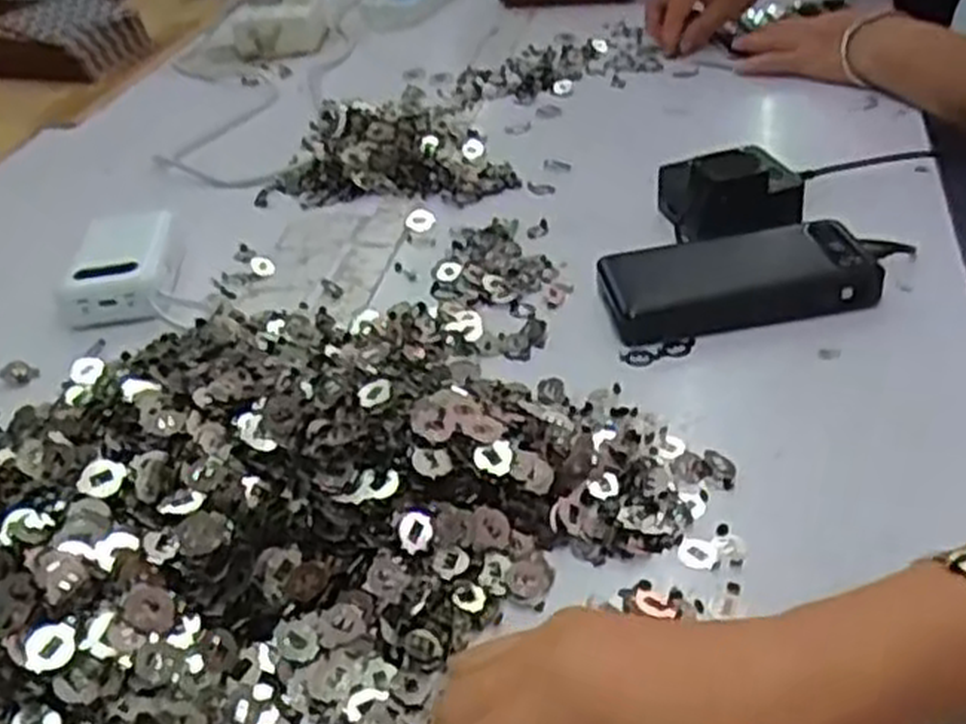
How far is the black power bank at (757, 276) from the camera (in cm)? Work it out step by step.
Endpoints: (603, 305), (877, 260)
Actual size ≈ 16.5 cm
Apparent size = √((877 − 603)² + (305 − 260)²) = 278 px
Focal length ≈ 960 px
Distance = focal length × actual size ÷ apparent size = 960 × 16.5 ÷ 278 = 57.0 cm
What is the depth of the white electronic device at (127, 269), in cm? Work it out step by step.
Endpoints: (61, 280), (175, 280)
Actual size ≈ 8.0 cm
Apparent size = 175 − 61 = 114 px
Distance = focal length × actual size ÷ apparent size = 960 × 8.0 ÷ 114 = 67.4 cm
